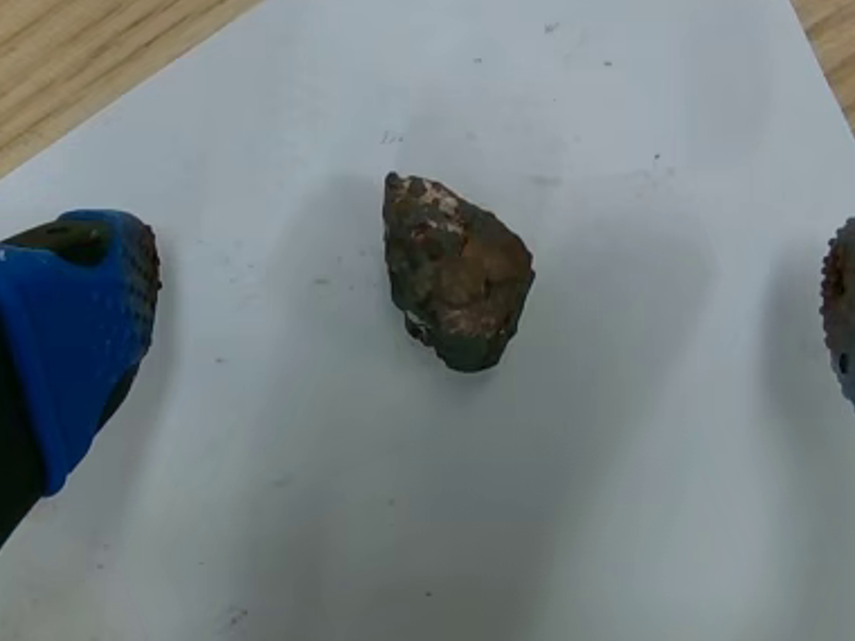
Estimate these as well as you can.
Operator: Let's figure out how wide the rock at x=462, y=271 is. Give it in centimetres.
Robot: 2 centimetres.
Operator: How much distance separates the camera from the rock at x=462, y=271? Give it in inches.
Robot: 4 inches.
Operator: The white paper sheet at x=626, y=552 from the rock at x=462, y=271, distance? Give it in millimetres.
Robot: 62 millimetres.
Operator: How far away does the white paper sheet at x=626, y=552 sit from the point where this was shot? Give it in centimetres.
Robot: 14 centimetres.
